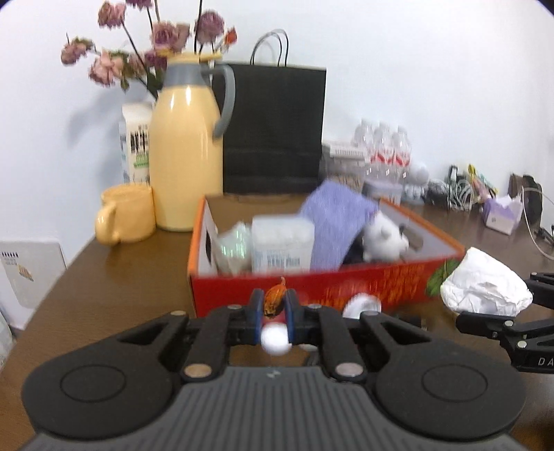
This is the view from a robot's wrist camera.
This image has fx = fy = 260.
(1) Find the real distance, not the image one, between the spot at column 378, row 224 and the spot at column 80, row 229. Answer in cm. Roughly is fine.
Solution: 83 centimetres
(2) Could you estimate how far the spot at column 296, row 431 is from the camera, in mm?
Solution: 39 millimetres
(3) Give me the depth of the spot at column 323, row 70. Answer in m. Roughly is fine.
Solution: 0.49 metres
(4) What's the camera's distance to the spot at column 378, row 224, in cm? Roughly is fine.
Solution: 32 centimetres
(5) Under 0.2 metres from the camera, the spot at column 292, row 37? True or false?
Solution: False
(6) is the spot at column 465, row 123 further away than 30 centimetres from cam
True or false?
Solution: True
